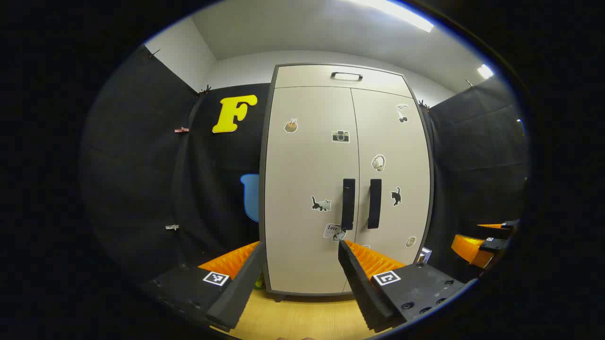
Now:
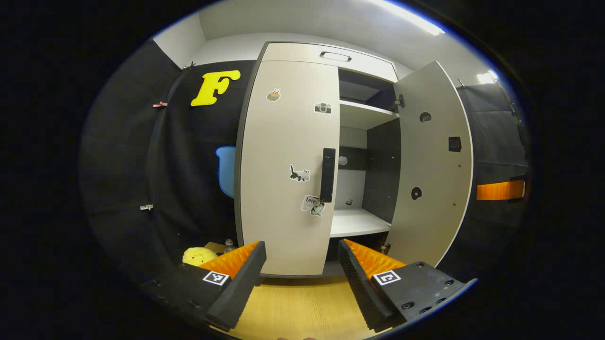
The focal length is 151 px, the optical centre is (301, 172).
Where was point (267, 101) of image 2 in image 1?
[285, 132]
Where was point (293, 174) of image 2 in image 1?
[315, 205]
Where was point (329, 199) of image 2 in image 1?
[350, 227]
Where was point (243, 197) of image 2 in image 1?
[267, 222]
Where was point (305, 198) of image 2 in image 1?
[327, 226]
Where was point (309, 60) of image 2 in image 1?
[321, 83]
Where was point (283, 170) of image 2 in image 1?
[306, 200]
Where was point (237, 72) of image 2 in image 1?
[254, 97]
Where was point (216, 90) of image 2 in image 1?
[236, 117]
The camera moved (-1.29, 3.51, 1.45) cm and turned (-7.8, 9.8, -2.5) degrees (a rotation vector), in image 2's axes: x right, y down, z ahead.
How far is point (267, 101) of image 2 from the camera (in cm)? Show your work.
Same point in image 1: (285, 132)
Lens distortion: too large to triangulate
Depth ≈ 36.1 cm
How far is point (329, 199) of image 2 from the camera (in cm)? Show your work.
Same point in image 1: (350, 227)
Lens distortion: too large to triangulate
Depth ≈ 35.6 cm
